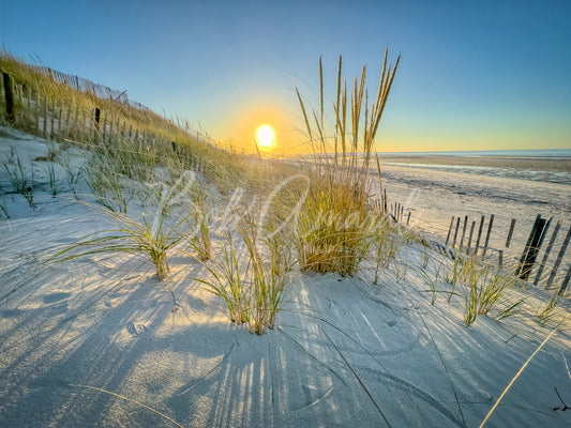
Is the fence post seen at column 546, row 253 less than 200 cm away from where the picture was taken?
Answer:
No.
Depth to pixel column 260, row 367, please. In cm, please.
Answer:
About 146.8 cm.
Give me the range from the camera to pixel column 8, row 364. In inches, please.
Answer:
About 50.9 in.
